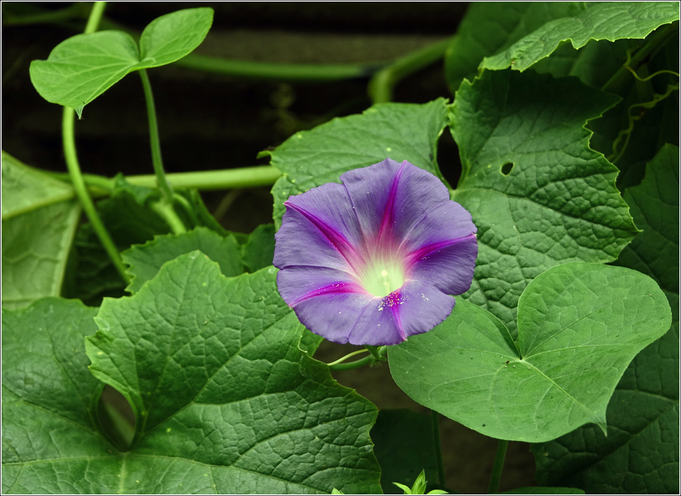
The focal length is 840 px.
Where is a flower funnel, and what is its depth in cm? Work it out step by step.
Position in the image: (374, 254)
Edges: (278, 282), (474, 227)
Size in pixels = √((474 - 278)² + (282 - 227)²) = 204 px
True size ≈ 5.6 cm
Depth = focal length × true size / size in pixels = 840 × 5.6 / 204 = 23.1 cm
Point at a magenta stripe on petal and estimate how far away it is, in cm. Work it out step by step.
Position in the image: (329, 234)
Edges: (284, 202), (356, 259)
Size in pixels = √((356 - 284)² + (259 - 202)²) = 92 px
True size ≈ 2.6 cm
Depth = focal length × true size / size in pixels = 840 × 2.6 / 92 = 23.7 cm
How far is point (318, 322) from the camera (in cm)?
21.9
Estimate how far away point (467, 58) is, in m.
0.355
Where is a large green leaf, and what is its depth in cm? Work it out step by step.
Position in the image: (542, 358)
Edges: (409, 395), (669, 307)
Size in pixels = √((669 - 409)² + (395 - 307)²) = 274 px
True size ≈ 7.8 cm
Depth = focal length × true size / size in pixels = 840 × 7.8 / 274 = 23.9 cm
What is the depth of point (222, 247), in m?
0.316
